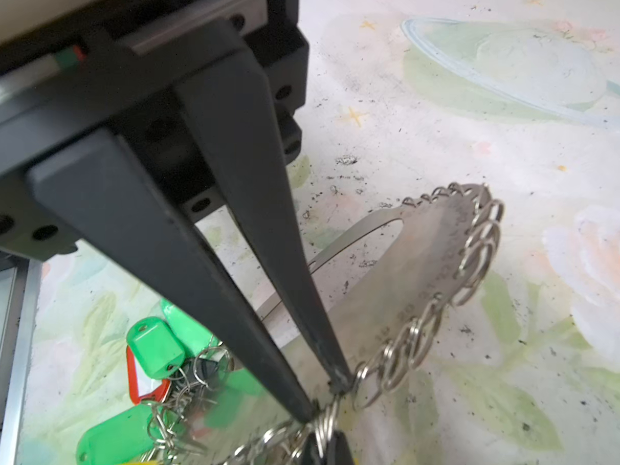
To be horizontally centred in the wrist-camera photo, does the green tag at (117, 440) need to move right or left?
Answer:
Right.
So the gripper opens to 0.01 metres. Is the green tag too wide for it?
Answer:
Yes.
